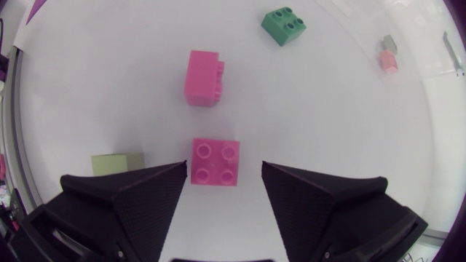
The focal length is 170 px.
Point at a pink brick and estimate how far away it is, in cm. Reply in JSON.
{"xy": [215, 161], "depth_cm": 10.6}
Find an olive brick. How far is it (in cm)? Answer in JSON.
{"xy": [119, 163], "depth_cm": 8.7}
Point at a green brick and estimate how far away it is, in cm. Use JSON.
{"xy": [285, 24], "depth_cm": 12.6}
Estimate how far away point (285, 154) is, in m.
0.133
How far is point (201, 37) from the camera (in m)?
0.136
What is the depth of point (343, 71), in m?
0.153
